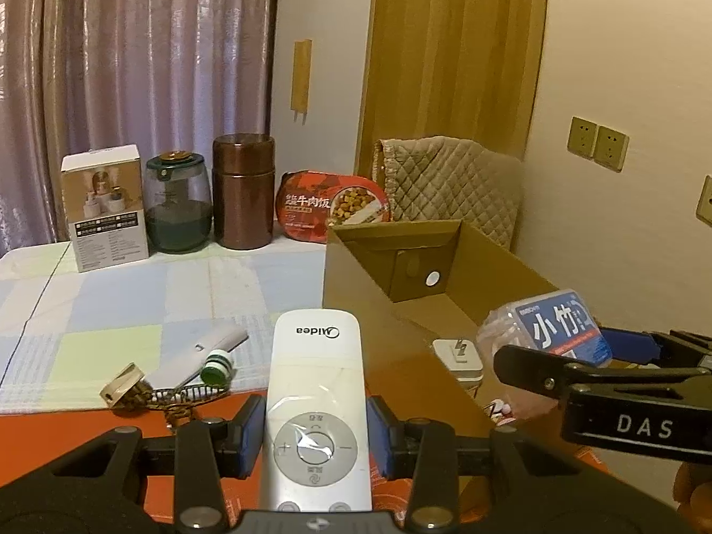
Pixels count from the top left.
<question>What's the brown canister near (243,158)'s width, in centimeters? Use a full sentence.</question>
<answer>To grasp the brown canister near (243,158), the gripper must open about 10.6 cm.</answer>
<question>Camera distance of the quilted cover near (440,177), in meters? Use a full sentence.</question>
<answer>The estimated depth of the quilted cover near (440,177) from the camera is 0.806 m.</answer>
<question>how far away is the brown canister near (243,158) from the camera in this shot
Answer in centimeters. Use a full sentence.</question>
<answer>Looking through the camera, the brown canister near (243,158) is about 61.0 cm away.</answer>
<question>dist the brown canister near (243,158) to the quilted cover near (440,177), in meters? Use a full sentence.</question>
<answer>The 3D distance between the brown canister near (243,158) and the quilted cover near (440,177) comes to 0.437 m.</answer>
